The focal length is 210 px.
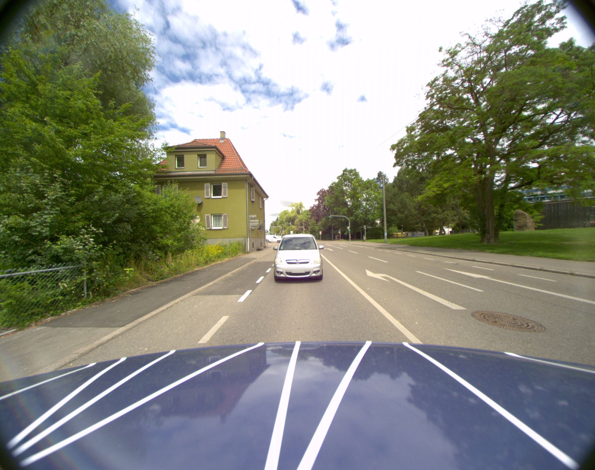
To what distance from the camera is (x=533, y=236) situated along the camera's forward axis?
20305 millimetres

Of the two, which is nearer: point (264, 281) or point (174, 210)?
point (264, 281)

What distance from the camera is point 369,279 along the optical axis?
7.67 meters

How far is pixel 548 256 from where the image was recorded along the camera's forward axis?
436 inches

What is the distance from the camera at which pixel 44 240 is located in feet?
13.7

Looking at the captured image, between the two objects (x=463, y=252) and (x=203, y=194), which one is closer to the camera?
(x=463, y=252)

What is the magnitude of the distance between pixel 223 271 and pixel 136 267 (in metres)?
3.39

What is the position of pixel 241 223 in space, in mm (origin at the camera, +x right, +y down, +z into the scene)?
(-5049, -1202, 18341)

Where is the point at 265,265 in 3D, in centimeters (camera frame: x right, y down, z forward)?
(-191, 161, 1186)

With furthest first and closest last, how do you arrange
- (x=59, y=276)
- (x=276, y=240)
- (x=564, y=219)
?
1. (x=276, y=240)
2. (x=564, y=219)
3. (x=59, y=276)

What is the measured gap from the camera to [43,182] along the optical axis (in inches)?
175

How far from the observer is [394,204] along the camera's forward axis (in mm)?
45248

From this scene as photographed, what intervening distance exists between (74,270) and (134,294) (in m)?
1.71

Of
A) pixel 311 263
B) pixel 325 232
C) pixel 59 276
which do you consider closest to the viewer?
pixel 59 276

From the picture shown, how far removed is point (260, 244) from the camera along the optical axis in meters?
24.0

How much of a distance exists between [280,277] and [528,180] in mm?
17875

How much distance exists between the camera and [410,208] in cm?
4166

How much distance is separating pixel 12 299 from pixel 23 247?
149cm

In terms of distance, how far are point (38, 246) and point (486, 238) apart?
2483 cm

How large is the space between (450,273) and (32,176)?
1289 cm

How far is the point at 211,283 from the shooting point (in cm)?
757

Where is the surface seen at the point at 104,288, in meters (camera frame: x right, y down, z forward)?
(-4.81, 1.26, 5.19)

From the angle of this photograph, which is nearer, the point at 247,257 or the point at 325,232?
the point at 247,257
